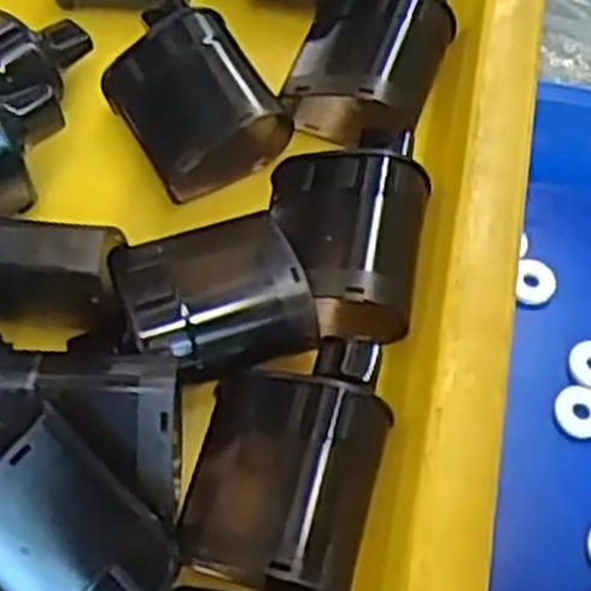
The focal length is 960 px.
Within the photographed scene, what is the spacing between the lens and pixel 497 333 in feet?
0.665

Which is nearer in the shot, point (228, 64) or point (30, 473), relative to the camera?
point (30, 473)

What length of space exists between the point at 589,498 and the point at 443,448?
0.076 meters

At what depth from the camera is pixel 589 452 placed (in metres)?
0.255

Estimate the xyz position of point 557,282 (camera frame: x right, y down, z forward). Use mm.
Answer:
(74, -4, 278)

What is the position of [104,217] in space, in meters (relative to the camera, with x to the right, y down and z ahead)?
(-0.051, -0.021, 0.253)

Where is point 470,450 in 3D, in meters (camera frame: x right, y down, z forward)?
(0.034, 0.030, 0.191)

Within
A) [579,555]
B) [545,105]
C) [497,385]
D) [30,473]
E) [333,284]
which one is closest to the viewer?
[30,473]

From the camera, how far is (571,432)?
25.8 centimetres

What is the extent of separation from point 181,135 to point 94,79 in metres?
0.038

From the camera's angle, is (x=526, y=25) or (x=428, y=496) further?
(x=526, y=25)

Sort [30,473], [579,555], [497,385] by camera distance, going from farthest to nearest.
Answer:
[579,555]
[497,385]
[30,473]

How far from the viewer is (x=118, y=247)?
23.0 cm

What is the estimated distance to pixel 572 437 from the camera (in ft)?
0.844

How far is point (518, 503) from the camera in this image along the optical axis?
0.248m

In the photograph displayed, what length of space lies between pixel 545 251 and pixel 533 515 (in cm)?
7.8

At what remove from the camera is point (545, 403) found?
0.856 ft

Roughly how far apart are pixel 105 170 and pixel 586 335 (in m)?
0.138

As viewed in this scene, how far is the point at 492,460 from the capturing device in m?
0.191

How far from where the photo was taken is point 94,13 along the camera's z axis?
0.916 feet

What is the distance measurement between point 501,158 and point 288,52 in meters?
0.094

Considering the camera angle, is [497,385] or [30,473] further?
[497,385]

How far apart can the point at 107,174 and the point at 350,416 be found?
0.323ft
